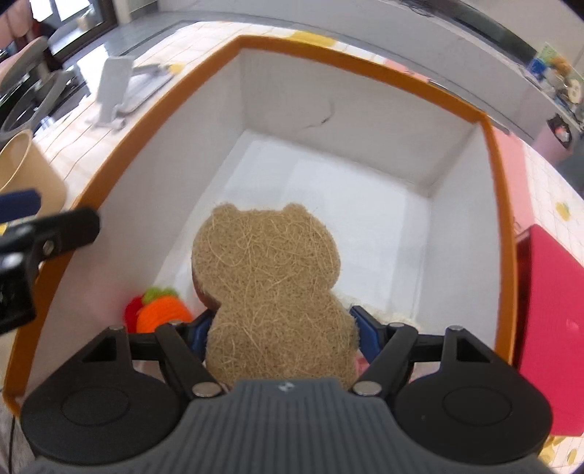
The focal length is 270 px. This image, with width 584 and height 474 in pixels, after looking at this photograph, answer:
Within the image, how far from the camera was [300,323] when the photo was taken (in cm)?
10.4

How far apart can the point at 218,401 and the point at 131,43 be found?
6.697 ft

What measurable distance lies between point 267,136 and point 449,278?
220mm

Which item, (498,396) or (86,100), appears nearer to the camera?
(498,396)

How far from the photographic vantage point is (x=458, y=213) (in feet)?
0.611

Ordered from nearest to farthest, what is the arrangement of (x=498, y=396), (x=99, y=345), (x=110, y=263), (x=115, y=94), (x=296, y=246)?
(x=498, y=396) → (x=99, y=345) → (x=296, y=246) → (x=110, y=263) → (x=115, y=94)

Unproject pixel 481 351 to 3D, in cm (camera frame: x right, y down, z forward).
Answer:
(5.8, 3.2, 6.1)

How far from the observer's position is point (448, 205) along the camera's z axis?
0.210 meters

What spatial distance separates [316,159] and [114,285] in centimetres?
21.3

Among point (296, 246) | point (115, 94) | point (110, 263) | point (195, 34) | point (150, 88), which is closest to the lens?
point (296, 246)

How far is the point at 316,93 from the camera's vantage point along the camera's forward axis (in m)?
0.217

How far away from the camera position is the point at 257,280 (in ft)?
0.357

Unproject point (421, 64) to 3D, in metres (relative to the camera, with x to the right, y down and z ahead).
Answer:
(0.746, -1.012, 1.145)

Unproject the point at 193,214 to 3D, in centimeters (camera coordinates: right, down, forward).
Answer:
(-8.2, -2.6, 22.9)

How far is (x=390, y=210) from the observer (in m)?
0.246

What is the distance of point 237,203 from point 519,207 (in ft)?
1.197

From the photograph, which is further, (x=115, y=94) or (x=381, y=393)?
(x=115, y=94)

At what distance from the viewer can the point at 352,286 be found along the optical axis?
0.709 ft

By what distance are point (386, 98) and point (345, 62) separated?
4.5 cm

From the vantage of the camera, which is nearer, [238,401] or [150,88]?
[238,401]

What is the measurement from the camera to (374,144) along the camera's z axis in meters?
0.239

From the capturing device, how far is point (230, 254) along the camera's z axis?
0.110 meters

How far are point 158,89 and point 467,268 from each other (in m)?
0.410
